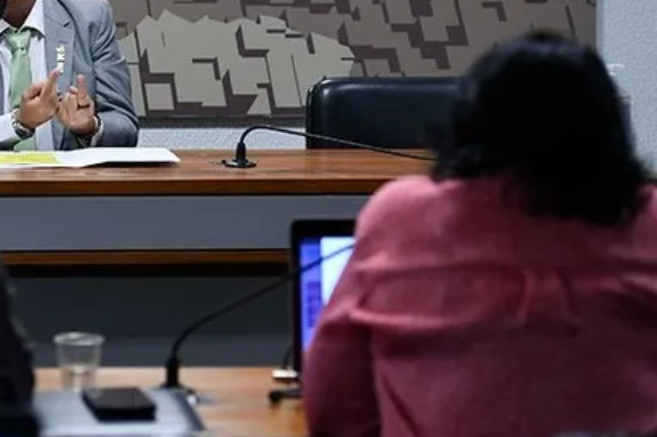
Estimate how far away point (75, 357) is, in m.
4.305
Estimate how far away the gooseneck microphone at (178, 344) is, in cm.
435.2
